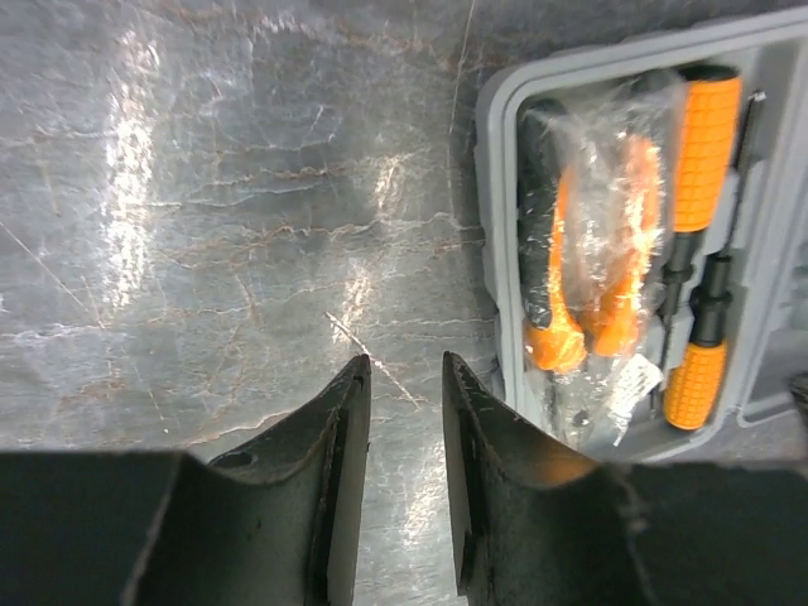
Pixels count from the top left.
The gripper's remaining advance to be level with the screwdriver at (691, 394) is 3.7 cm.
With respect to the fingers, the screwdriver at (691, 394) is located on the right.
